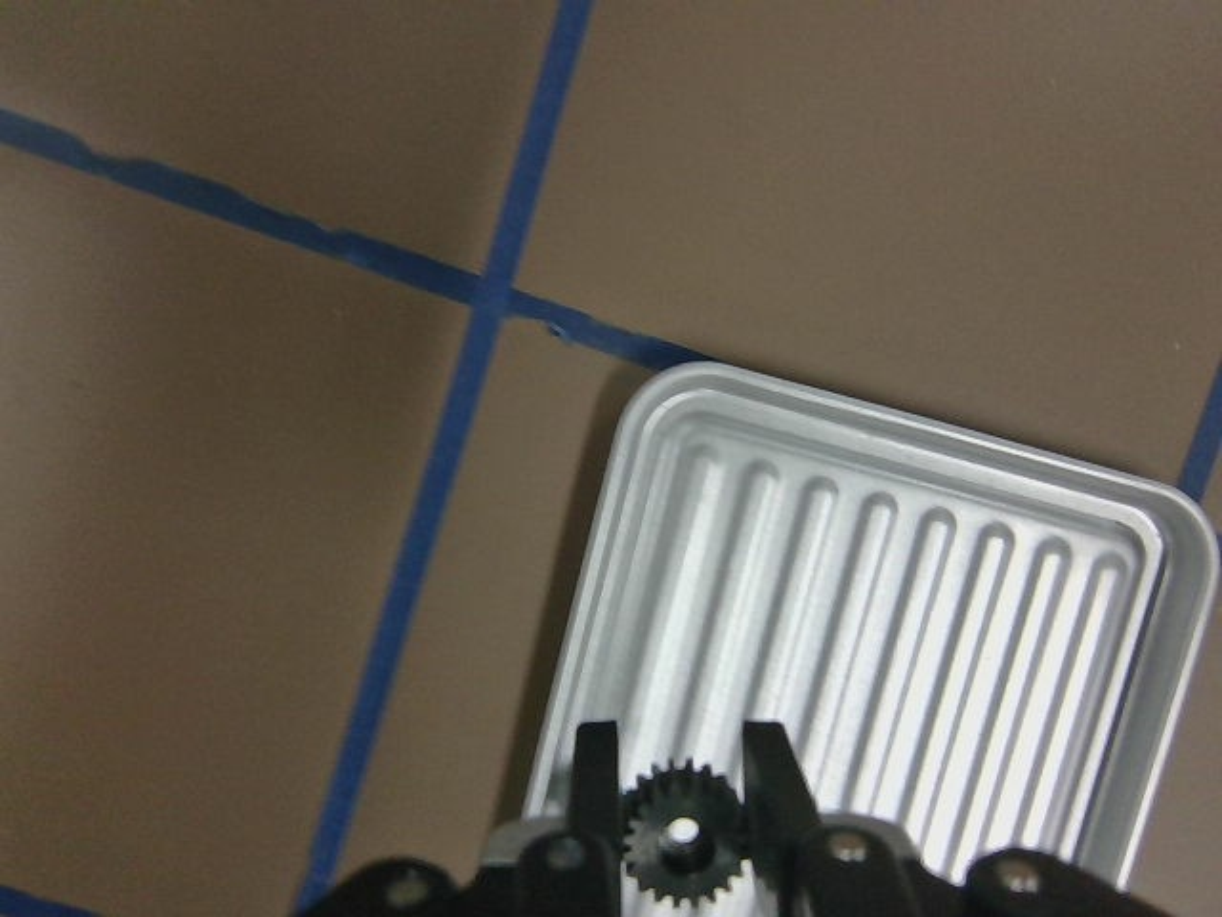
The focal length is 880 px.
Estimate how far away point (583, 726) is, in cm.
15.6
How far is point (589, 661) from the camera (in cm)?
28.7
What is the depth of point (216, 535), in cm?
28.4
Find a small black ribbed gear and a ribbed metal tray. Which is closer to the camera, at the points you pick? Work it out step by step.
Small black ribbed gear: at (673, 868), depth ≈ 14.7 cm
Ribbed metal tray: at (965, 612), depth ≈ 29.2 cm
Comparison: 14.7 < 29.2
Closer: small black ribbed gear
